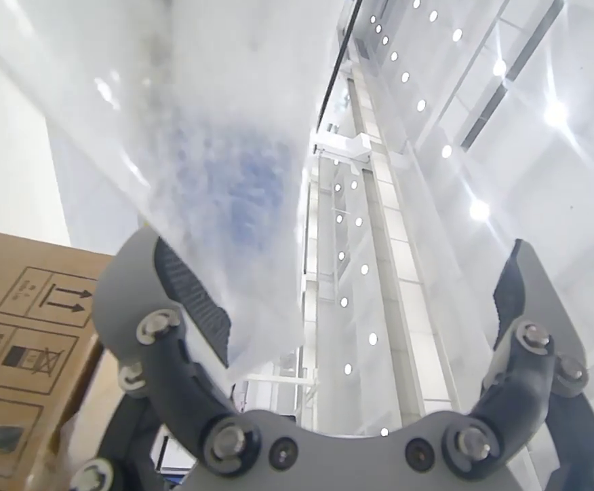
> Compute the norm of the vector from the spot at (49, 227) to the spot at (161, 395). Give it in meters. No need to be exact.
My estimate is 0.44 m.
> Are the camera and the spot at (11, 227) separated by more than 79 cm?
Nope.
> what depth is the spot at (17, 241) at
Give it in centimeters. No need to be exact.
Close to 23 cm.
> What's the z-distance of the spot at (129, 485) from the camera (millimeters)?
It's about 76 mm away.
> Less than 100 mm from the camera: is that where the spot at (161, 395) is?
Yep.
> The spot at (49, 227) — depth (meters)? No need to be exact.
Its depth is about 0.42 m.
